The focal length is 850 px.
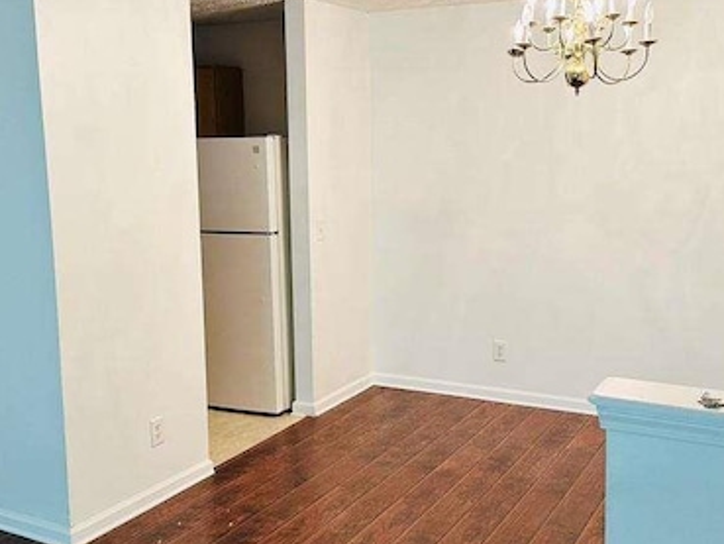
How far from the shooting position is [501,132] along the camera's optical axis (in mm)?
4881

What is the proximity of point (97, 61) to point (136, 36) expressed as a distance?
0.25 metres

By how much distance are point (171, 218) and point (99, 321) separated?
0.59 meters

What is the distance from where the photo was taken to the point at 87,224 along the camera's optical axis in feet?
10.9

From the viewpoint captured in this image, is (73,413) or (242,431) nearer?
(73,413)

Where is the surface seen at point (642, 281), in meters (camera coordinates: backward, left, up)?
(-4.63, -1.53, -0.05)

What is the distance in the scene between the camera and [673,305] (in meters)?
4.57

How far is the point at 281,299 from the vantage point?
193 inches

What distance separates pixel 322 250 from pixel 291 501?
1650 mm

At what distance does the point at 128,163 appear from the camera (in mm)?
3487

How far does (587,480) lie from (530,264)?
1.42 metres

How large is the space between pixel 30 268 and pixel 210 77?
99.2 inches

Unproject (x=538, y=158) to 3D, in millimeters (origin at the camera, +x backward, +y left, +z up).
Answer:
(-4805, -1000, 645)

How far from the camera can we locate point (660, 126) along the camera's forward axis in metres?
4.48

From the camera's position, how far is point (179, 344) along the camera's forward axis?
151 inches

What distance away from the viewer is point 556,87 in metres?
4.71

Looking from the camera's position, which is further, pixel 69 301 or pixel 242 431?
pixel 242 431

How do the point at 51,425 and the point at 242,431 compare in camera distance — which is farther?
the point at 242,431

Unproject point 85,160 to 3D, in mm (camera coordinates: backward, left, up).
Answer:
(-3283, 1066, 431)

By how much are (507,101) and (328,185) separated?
1131 millimetres

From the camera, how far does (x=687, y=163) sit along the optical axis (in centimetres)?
444
